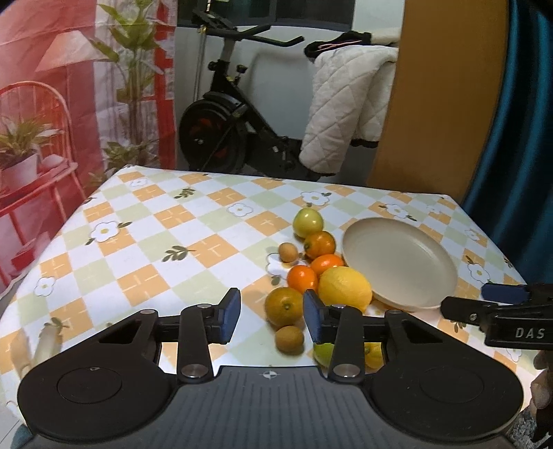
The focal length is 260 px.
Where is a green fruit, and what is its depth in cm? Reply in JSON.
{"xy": [308, 222], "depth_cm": 36.9}
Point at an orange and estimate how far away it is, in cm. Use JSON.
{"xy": [302, 278], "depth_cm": 29.0}
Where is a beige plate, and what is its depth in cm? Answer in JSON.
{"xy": [411, 273], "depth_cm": 33.9}
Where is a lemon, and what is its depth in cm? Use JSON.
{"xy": [344, 286], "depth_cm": 25.9}
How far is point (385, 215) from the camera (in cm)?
47.6
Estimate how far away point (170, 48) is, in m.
0.804
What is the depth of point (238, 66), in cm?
100.6
